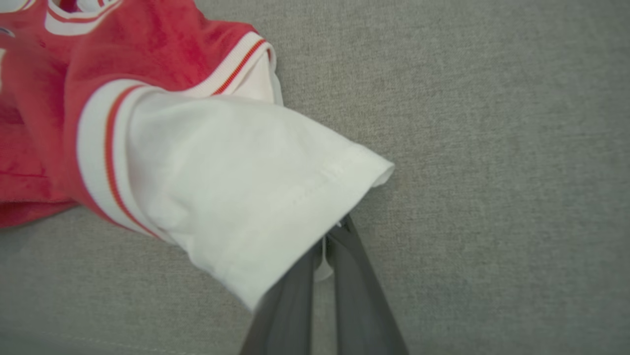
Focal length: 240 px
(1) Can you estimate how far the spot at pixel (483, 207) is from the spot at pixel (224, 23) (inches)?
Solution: 5.9 in
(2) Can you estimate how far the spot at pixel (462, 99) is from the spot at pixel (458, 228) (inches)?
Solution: 2.3 in
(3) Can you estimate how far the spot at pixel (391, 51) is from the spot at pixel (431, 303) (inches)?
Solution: 4.6 in
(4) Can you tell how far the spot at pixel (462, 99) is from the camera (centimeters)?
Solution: 10.8 cm
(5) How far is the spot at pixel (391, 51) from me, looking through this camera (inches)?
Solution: 4.7 in
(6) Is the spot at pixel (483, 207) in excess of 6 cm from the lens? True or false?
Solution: true
